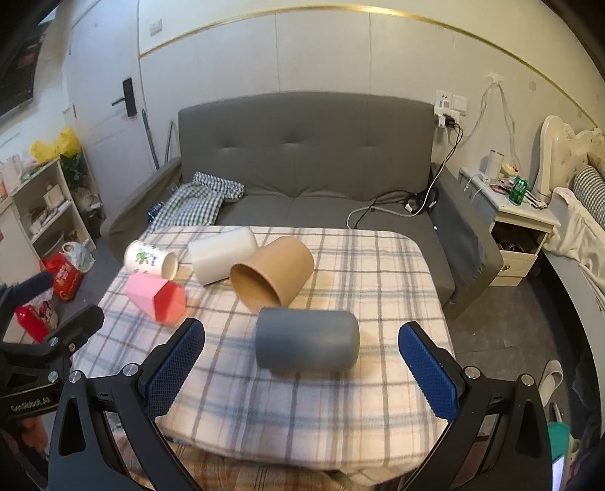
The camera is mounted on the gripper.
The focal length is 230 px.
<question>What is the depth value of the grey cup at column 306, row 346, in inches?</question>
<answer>8.2 in.</answer>
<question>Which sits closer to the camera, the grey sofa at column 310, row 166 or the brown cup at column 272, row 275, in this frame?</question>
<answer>The brown cup.</answer>
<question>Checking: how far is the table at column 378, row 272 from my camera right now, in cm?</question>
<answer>36.0 cm.</answer>
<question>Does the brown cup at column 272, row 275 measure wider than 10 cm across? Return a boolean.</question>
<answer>False</answer>
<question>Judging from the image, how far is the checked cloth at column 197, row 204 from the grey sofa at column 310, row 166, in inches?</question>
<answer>18.9 in.</answer>
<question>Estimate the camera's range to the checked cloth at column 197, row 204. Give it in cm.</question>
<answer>82.8 cm.</answer>
